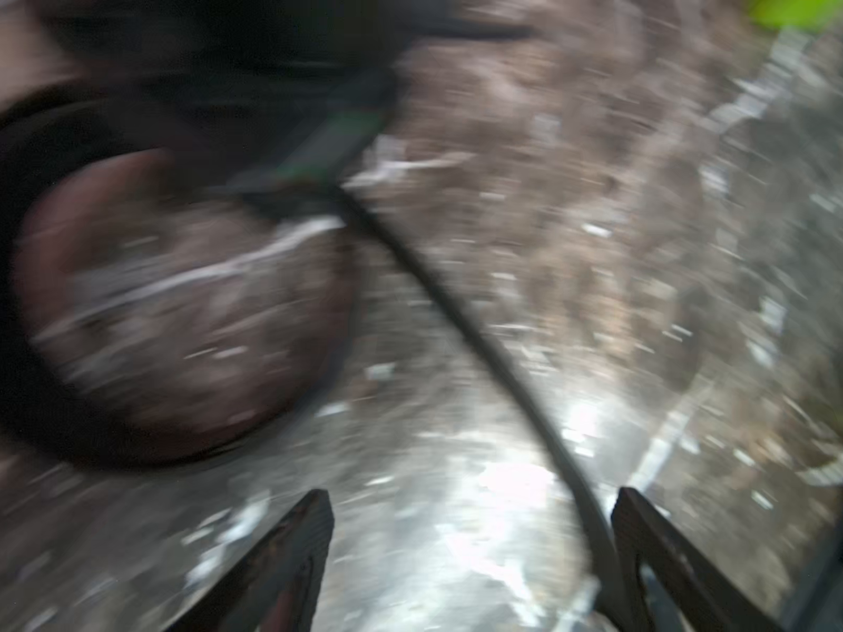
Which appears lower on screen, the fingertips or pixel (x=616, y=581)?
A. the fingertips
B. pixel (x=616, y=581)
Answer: B. pixel (x=616, y=581)
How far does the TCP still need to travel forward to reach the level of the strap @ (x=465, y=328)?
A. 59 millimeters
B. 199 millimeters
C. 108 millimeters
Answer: C. 108 millimeters
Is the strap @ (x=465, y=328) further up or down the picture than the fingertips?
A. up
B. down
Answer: A. up
